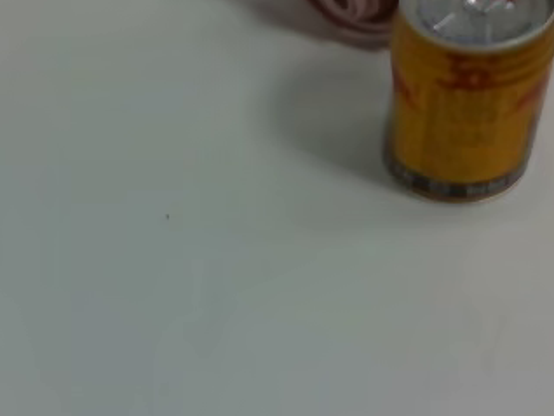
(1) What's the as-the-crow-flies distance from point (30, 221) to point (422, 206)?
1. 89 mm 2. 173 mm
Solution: 2
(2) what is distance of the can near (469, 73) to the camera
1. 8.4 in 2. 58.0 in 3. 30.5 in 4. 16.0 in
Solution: 4
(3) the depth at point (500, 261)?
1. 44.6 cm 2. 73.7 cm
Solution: 1
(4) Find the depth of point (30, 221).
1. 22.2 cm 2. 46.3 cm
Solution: 2
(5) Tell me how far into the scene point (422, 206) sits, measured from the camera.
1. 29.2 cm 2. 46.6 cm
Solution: 2
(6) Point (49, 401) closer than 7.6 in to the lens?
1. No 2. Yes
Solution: 1
